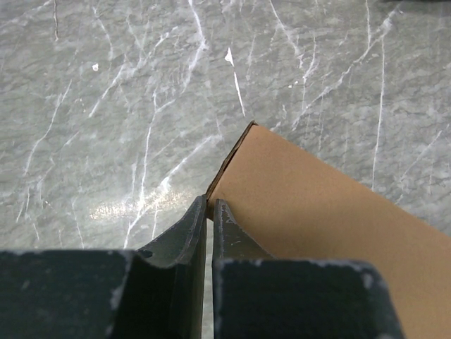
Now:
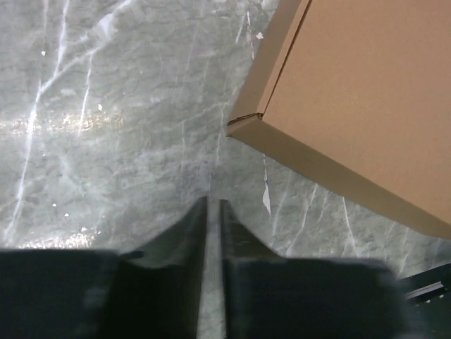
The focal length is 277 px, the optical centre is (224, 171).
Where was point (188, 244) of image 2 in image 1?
on the gripper
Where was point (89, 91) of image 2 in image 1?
[156, 224]
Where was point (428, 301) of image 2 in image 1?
out of view
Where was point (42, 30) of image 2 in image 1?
[131, 192]
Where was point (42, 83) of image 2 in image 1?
[131, 223]
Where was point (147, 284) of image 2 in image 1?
on the gripper
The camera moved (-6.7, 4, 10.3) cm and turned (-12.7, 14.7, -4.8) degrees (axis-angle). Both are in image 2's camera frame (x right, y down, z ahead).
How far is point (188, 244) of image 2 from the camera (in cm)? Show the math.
In image 1: it moves with the camera, so can't triangulate
Depth ≈ 8.5 cm
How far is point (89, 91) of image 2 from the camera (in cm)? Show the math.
In image 1: (156, 224)
Lens distortion: small
With the camera's turn undone = (156, 224) rotated by (12.7, -14.7, 4.8) degrees = (73, 154)
Shift in y = 154 - 91 = 63 px
Pixels from centre = 154 - 171 = -17 px
Depth = (focal length · move down - pixels from centre · move ahead) / shift = (277 · 4 - (-17) · 10.3) / 63 = (1108 - (-175.1)) / 63 = 1283.1 / 63 = 20.4 cm
